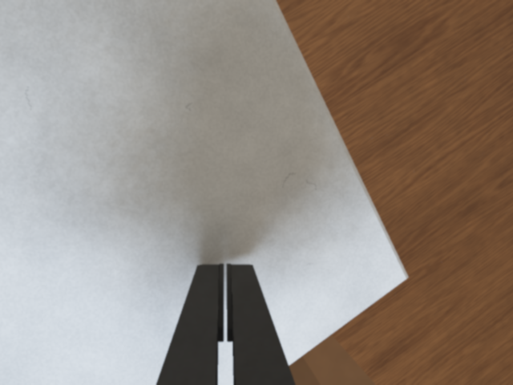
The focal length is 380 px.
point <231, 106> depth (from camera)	4.4in
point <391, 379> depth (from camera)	41.2in
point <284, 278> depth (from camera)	5.1in
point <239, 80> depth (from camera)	4.3in
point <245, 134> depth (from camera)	4.5in
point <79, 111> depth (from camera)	3.9in
